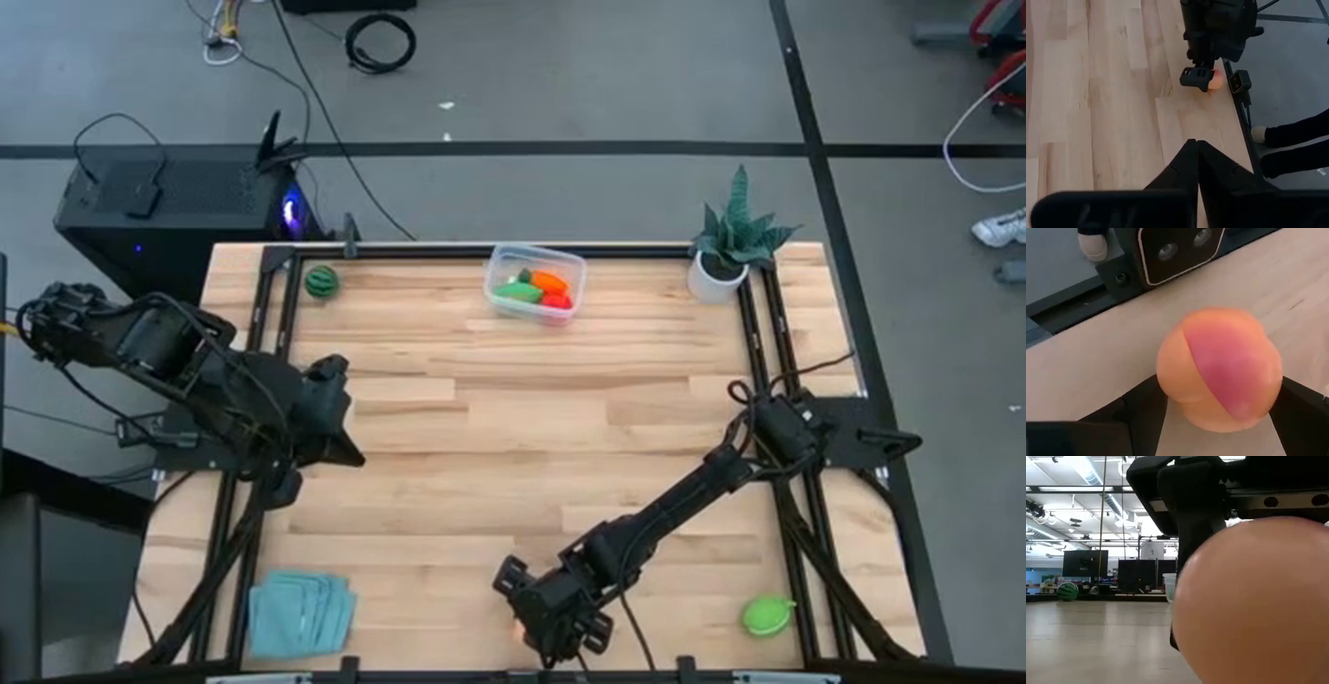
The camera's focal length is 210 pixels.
### As seen by the hand camera, should the hand move up or down to line up on the peach-orange toy fruit near column 1220, row 371?
up

